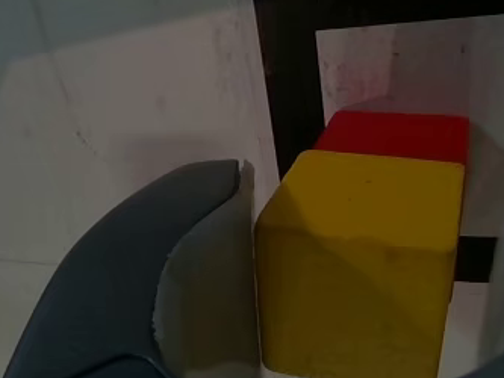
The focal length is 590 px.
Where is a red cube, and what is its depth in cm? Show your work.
Pixel: (395, 135)
Edges: (327, 126), (469, 141)
Span in the image = sqrt((469 - 327)^2 + (141 - 126)^2) = 143 px
Real span: about 4.0 cm
Depth = focal length * real span / span in the image = 590 * 4.0 / 143 = 16.5 cm
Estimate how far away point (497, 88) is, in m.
0.167
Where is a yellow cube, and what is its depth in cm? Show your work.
Pixel: (365, 269)
Edges: (255, 261), (453, 281)
Span in the image = sqrt((453 - 255)^2 + (281 - 261)^2) = 199 px
Real span: about 3.8 cm
Depth = focal length * real span / span in the image = 590 * 3.8 / 199 = 11.3 cm
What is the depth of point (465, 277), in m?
0.201
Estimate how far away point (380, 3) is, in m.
0.166
